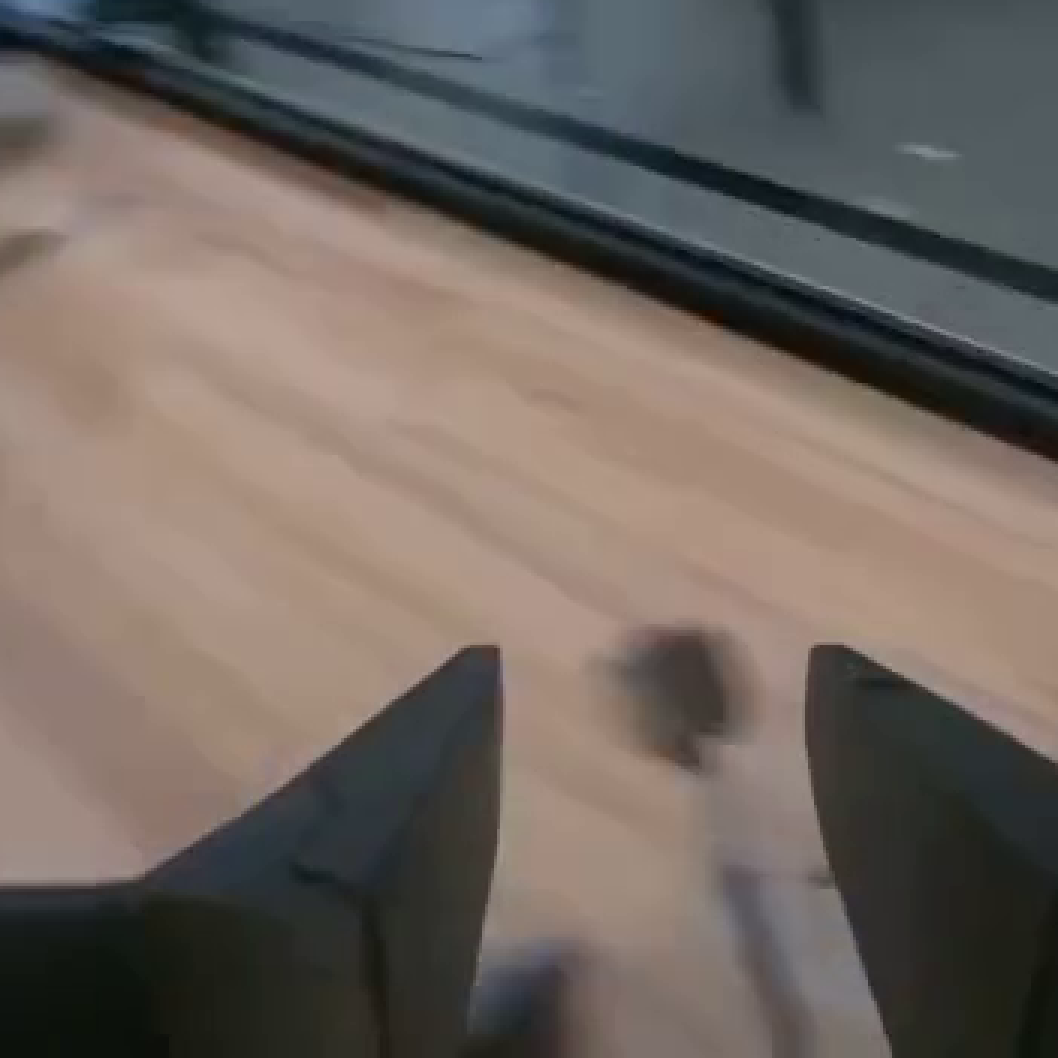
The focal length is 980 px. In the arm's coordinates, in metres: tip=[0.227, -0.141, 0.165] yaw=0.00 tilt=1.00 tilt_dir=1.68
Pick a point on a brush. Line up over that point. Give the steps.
Brush: at (670, 691)
Going straight down, the gripper lands at: (718, 1002)
Offset right in the image ≈ -0.008 m
Offset up in the image ≈ 0.089 m
Image right, in the arm's axes = (cos(yaw), sin(yaw)) = (cos(0.00), sin(0.00)) = (1.000, 0.000)
Image up, in the arm's axes = (-sin(yaw), cos(yaw)) = (0.000, 1.000)
Move = offset right × image right + offset up × image up = -0.008 × (1.000, 0.000) + 0.089 × (0.000, 1.000) = (-0.008, 0.089) m
New position = tip + move = (0.227, -0.141) + (-0.008, 0.089) = (0.219, -0.052) m
Distance to move = √((-0.008)² + 0.089²) = 0.089 m
Lined up before moving (within 0.02 m)? 0.089 ≥ 0.02, so no
